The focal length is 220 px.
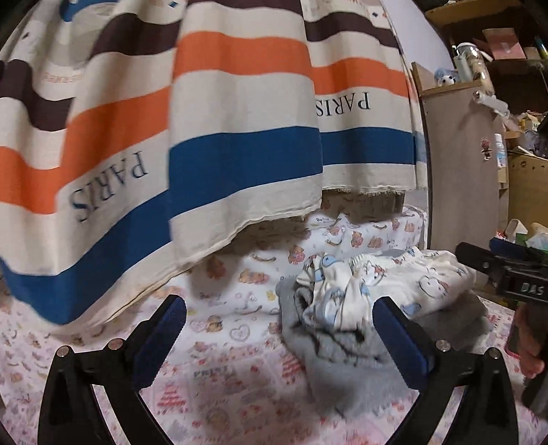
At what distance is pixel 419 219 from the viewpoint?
0.487 meters

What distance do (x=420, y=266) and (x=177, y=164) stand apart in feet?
1.014

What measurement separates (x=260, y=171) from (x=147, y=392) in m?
0.338

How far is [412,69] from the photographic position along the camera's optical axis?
1.378 ft

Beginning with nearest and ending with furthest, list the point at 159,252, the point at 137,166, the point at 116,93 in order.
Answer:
the point at 116,93 → the point at 137,166 → the point at 159,252

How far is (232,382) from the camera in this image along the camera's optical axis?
238 millimetres

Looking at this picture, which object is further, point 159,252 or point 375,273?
point 159,252

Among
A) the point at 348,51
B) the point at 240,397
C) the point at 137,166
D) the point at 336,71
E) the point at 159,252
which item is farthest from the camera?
the point at 336,71

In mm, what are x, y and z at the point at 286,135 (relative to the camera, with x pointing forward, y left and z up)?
(255, -14, 105)

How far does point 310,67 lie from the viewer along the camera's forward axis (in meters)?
0.271

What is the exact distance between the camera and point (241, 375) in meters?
0.251

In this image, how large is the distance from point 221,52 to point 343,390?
393mm

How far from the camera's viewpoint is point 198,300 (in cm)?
29.7

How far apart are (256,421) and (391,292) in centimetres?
21.3

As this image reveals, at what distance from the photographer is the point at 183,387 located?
22.2 cm

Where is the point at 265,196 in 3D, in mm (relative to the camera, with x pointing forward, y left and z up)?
(261, 10, 31)

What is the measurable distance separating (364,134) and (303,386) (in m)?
0.395

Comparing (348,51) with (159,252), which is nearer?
(159,252)

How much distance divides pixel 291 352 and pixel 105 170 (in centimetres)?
34.8

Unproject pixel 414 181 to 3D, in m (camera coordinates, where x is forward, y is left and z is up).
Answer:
(0.380, -0.282, 0.086)

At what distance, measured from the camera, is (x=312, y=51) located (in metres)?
0.332

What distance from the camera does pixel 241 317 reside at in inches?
13.21
